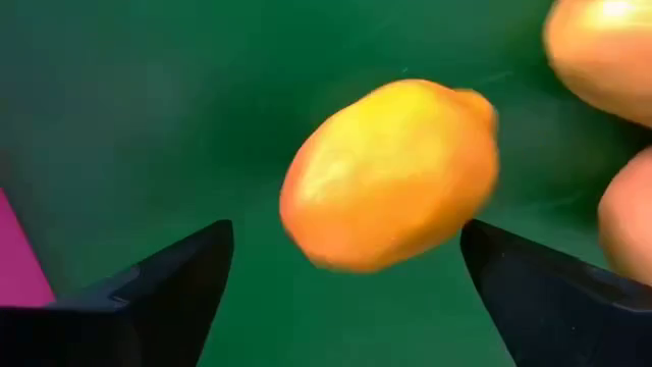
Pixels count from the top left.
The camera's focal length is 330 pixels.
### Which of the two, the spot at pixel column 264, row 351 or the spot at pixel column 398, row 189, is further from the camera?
the spot at pixel column 264, row 351

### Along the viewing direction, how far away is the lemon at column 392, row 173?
3.5 inches

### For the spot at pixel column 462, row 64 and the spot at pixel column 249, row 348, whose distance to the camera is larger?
the spot at pixel column 249, row 348

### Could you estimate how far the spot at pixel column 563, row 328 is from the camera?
2.7 inches

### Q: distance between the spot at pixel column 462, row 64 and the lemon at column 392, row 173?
2.6 inches

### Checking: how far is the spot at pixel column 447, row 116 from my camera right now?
3.6 inches

